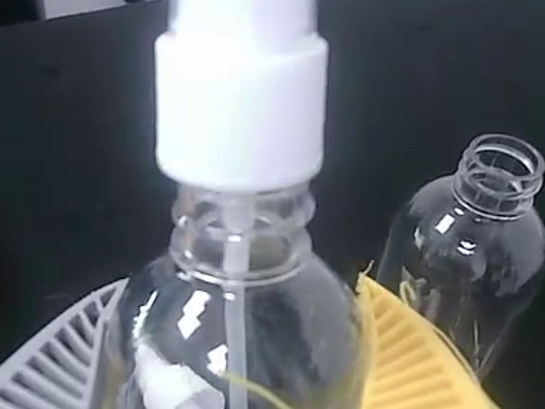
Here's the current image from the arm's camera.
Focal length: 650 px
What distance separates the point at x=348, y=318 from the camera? 0.107 m
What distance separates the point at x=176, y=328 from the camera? 0.098 m
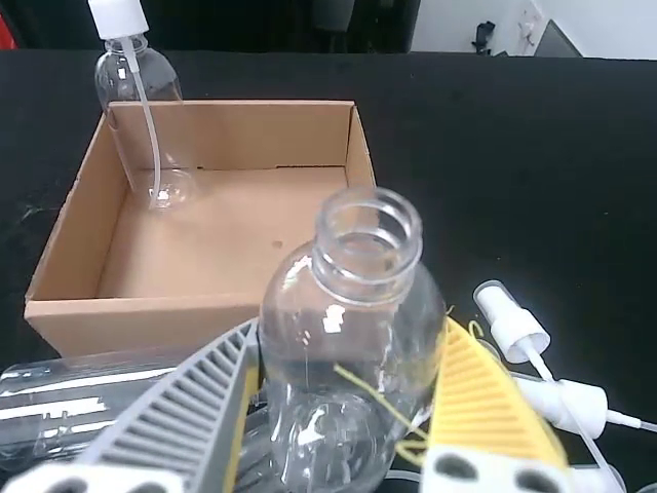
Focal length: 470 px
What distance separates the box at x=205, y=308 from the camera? 0.204 m
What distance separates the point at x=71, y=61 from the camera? 0.428 m
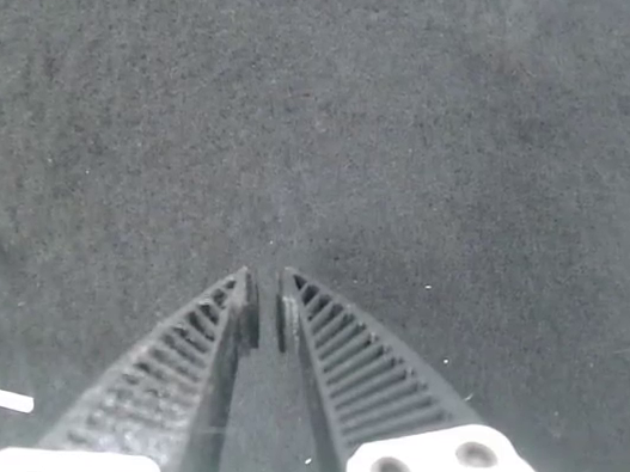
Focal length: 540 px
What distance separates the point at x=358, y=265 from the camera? 0.167 m
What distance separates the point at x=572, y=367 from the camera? 0.164 m
